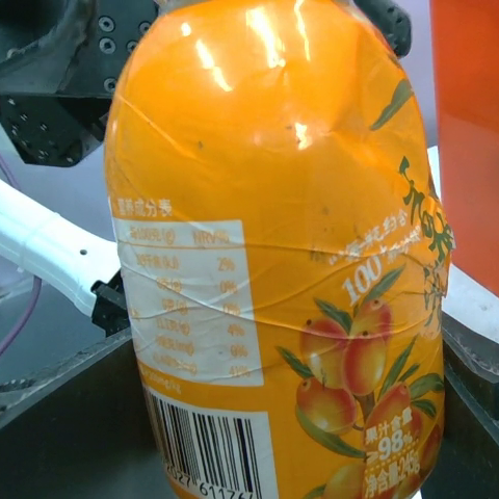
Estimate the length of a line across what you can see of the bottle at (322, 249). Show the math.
Real size ≈ 6.2 cm
Edge pixels: (119, 249), (450, 249)
Size in pixels = 450 - 119 = 331 px
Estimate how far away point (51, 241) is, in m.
0.427
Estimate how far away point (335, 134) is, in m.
0.070
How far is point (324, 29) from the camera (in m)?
0.073
